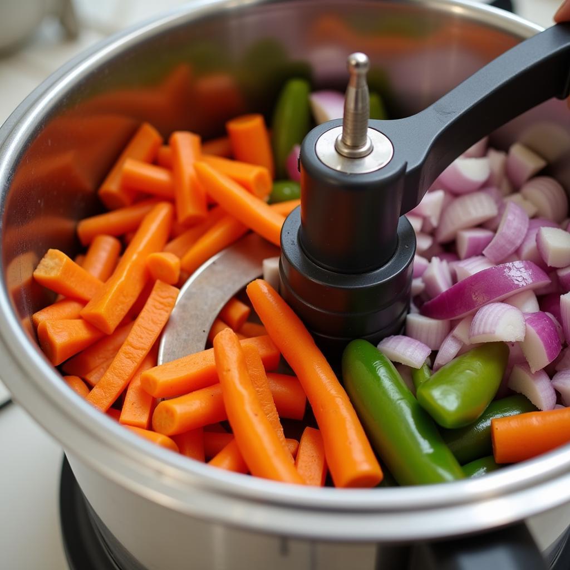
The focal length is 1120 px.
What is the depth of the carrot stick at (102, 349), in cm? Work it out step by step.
Edges: (62, 370), (133, 321)
Actual size ~ 3.2 cm
Size in pixels = sqrt((133 - 62)**2 + (370 - 321)**2) = 86 px
Depth = focal length * actual size / size in pixels = 1120 * 3.2 / 86 = 41.7 cm
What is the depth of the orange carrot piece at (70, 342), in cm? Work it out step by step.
Edges: (49, 360), (98, 330)
Actual size ~ 2.1 cm
Size in pixels = sqrt((98 - 49)**2 + (360 - 330)**2) = 57 px
Depth = focal length * actual size / size in pixels = 1120 * 2.1 / 57 = 41.3 cm
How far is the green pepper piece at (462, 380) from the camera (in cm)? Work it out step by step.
Edges: (430, 416), (508, 348)
Actual size ~ 3.4 cm
Size in pixels = sqrt((508 - 430)**2 + (416 - 348)**2) = 103 px
Depth = focal length * actual size / size in pixels = 1120 * 3.4 / 103 = 37.0 cm
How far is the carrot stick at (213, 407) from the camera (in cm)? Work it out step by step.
Edges: (152, 415), (305, 395)
Actual size ~ 5.1 cm
Size in pixels = sqrt((305 - 152)**2 + (415 - 395)**2) = 154 px
Depth = focal length * actual size / size in pixels = 1120 * 5.1 / 154 = 37.1 cm
